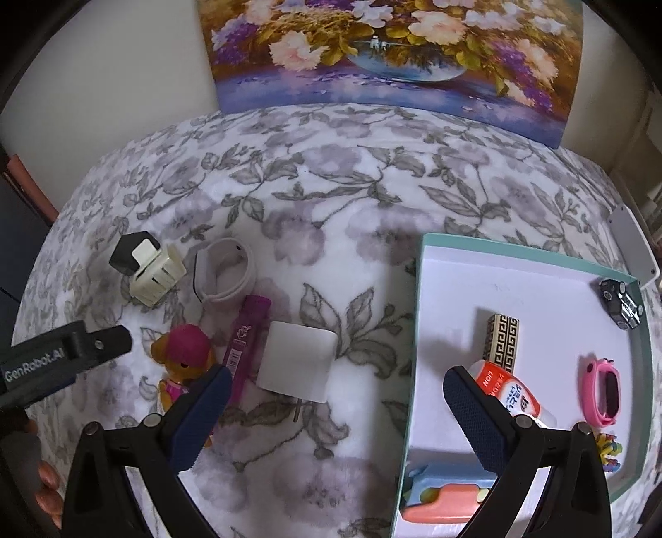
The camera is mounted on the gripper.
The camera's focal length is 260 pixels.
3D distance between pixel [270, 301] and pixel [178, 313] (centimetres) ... 8.7
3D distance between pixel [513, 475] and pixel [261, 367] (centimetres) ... 13.4
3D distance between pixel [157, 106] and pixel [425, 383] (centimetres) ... 69.3
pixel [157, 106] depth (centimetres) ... 35.0
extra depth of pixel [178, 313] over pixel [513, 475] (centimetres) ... 14.6
